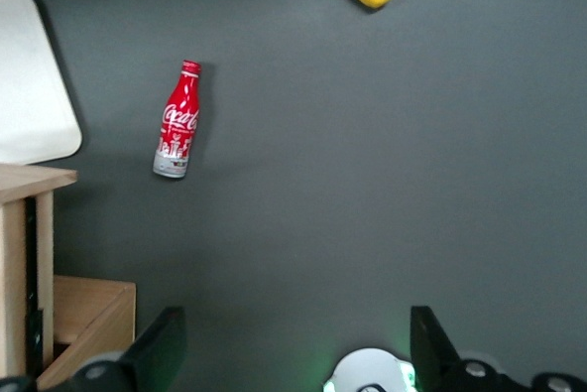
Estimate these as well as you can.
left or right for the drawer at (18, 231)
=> Left
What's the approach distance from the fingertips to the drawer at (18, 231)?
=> About 0.267 m
